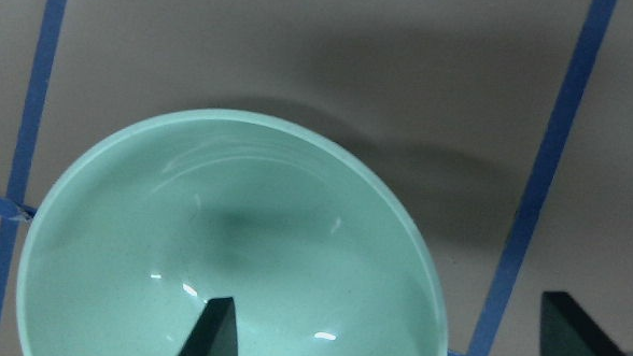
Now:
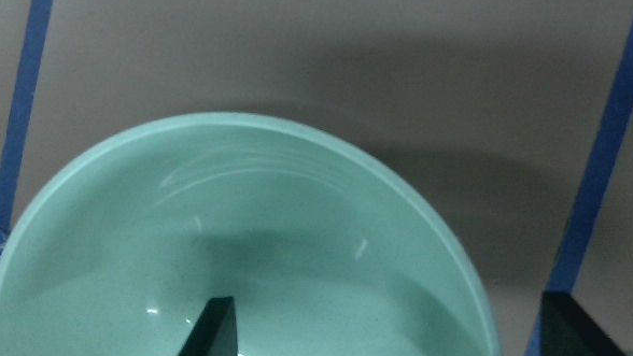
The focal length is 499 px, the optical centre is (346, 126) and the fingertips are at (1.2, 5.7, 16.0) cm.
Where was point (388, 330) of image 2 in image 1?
[358, 300]
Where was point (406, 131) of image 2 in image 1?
[382, 128]
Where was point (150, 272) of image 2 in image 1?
[152, 244]
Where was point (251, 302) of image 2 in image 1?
[241, 273]
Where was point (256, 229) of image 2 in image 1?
[247, 208]
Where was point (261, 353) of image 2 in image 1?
[248, 317]
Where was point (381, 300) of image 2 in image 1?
[353, 274]
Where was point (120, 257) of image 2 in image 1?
[126, 231]
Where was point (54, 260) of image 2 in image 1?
[72, 232]
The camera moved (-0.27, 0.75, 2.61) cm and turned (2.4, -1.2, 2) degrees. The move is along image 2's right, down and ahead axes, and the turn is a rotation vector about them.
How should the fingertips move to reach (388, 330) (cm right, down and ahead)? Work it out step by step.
Same point in image 1: (358, 300)
Lens distortion: small, but the point shifts too little to triangulate reliably
Estimated depth ~ 18.6 cm
Right of the camera = (x - centre x) * depth / focal length = (388 - 346) * 18.6 / 499 = 1.6 cm
Down from the camera = (y - centre y) * depth / focal length = (330 - 126) * 18.6 / 499 = 7.6 cm
Offset = (right, down, depth) - fingertips = (1.6, 7.6, 18.6) - (1.2, 5.7, 16.0) = (0.4, 1.9, 2.6) cm
Would the fingertips close on that exact spot? no
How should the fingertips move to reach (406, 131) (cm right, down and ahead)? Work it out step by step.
Same point in image 1: (382, 128)
Lens distortion: small
Corrected for the turn = (382, 128) rotated by (-2.4, 1.2, -2) degrees = (393, 147)
Shift in y = 147 - 131 = 16 px
Pixels from centre = 147 - 126 = 21 px
Depth = (focal length * move down - pixels from centre * move ahead) / shift = (499 * 0.75 - 21 * 2.61) / 16 = (374.25 - 54.81) / 16 = 319.44 / 16 = 20.0 cm
Right of the camera = (x - centre x) * depth / focal length = (406 - 346) * 20.0 / 499 = 2.4 cm
Down from the camera = (y - centre y) * depth / focal length = (131 - 126) * 20.0 / 499 = 0.2 cm
Offset = (right, down, depth) - fingertips = (2.4, 0.2, 20.0) - (1.2, 5.7, 16.0) = (1.2, -5.5, 4.0) cm
Would the fingertips close on that exact spot? no
